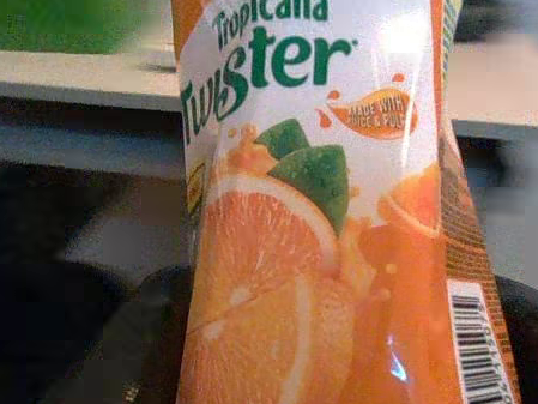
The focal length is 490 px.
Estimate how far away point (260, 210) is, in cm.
6.6
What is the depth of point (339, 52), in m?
0.068
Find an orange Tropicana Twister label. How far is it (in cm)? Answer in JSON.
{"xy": [349, 401], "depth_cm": 5.7}
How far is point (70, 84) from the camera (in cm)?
43.6
